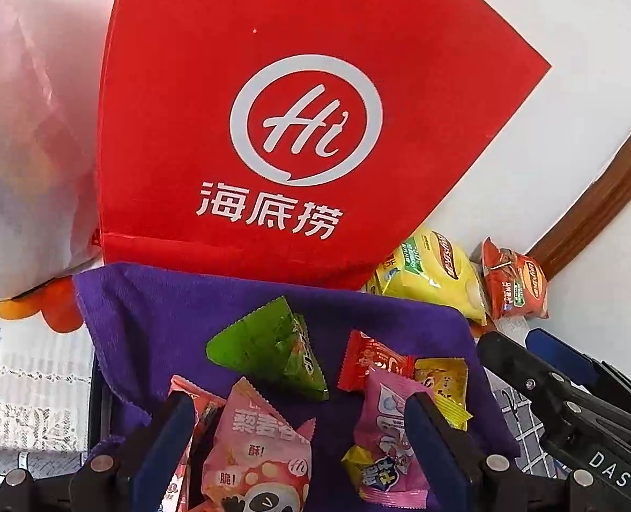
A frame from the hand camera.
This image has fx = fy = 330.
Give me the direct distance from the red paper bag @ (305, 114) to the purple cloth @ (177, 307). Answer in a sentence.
The real-world distance between the red paper bag @ (305, 114) and the purple cloth @ (177, 307) is approximately 5.9 in.

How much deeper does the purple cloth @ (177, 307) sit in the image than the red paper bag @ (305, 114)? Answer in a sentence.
The range offset of the purple cloth @ (177, 307) beyond the red paper bag @ (305, 114) is 1.7 in.

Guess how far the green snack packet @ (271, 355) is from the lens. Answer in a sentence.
The distance from the camera to the green snack packet @ (271, 355) is 7.7 in.

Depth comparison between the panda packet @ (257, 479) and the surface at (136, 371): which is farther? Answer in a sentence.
Ranking the panda packet @ (257, 479) and the surface at (136, 371) by depth, the farther comes out as the surface at (136, 371).

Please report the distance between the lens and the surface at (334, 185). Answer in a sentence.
The surface at (334, 185) lies at roughly 8.2 in from the camera.

